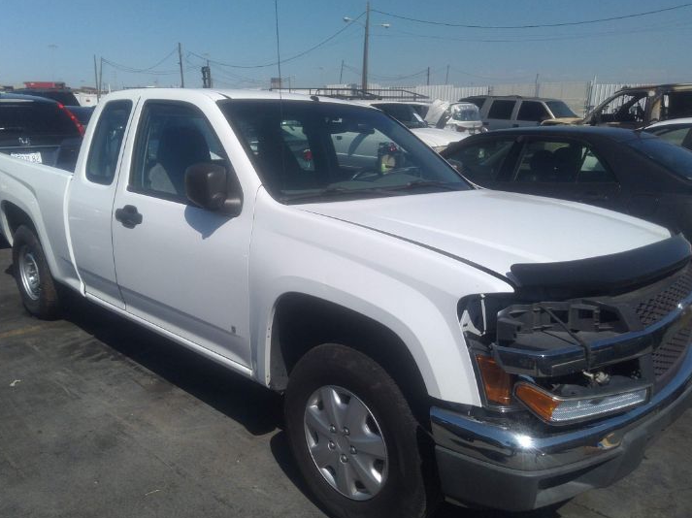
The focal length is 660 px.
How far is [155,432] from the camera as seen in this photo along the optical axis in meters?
3.83

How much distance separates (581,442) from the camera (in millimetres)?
2380

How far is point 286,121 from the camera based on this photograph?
392 centimetres

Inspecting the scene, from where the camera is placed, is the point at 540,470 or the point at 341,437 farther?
the point at 341,437

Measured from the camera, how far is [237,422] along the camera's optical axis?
400 centimetres

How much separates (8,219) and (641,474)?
5.35 metres

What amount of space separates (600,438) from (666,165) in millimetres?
3735

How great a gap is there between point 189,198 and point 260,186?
0.38m

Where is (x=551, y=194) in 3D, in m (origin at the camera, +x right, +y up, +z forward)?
(1.79, 0.56, 5.82)

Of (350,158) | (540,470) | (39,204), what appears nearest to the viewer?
(540,470)

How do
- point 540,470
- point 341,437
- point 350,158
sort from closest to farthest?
point 540,470 → point 341,437 → point 350,158

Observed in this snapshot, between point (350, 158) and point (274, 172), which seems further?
point (350, 158)

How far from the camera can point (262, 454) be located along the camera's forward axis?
3617 mm

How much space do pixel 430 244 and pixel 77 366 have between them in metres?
3.25

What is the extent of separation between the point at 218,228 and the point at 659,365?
7.03ft

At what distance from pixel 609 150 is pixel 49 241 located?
15.1 feet

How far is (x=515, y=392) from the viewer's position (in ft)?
7.73

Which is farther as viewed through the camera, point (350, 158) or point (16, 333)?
point (16, 333)

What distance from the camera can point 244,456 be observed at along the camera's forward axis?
360cm

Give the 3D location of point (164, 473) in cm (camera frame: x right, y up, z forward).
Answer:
(-95, -113, 340)

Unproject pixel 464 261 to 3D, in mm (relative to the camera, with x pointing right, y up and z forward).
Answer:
(447, -10, 2504)

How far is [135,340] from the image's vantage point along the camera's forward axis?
210 inches

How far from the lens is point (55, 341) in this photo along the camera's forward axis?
526 cm
